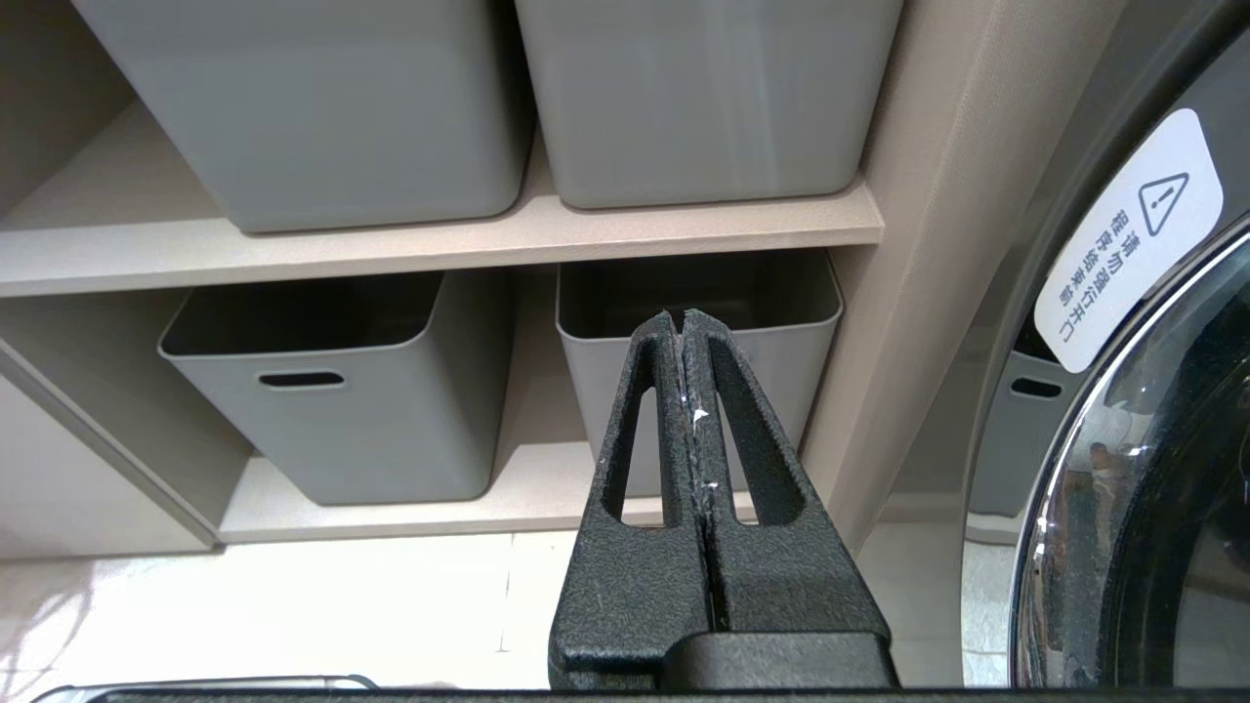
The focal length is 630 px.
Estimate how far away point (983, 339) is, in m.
0.332
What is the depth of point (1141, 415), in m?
0.225
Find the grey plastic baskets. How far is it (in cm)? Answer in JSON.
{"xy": [342, 391], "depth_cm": 59.7}
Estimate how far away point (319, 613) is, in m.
0.741
